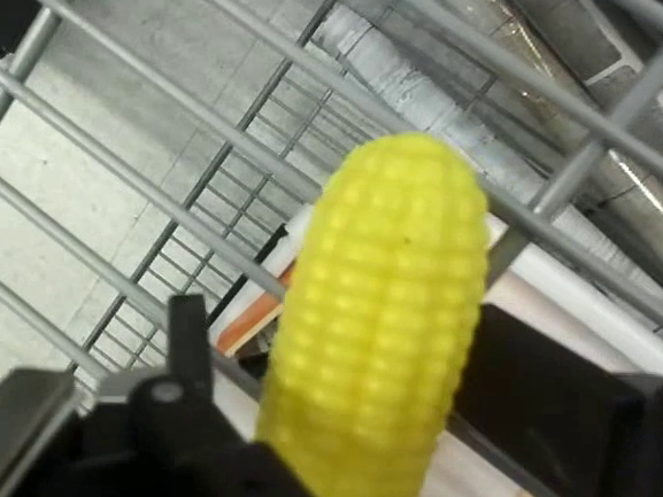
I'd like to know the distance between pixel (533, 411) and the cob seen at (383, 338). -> 26 millimeters
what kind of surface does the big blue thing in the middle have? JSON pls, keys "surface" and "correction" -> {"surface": "bumpy, in rows", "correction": "it's yellow, not blue"}
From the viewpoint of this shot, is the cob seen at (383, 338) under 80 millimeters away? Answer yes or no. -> no
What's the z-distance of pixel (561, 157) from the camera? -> 718 millimeters
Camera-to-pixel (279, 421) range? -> 152 millimeters
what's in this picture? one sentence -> A yellow corn cob, probably a toy, is close to the camera in front of a grey wire rack, with dark gripper parts at the bottom and a pale floor behind.
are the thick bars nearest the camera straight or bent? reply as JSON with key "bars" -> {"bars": "straight"}
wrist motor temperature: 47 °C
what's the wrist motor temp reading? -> 47 °C
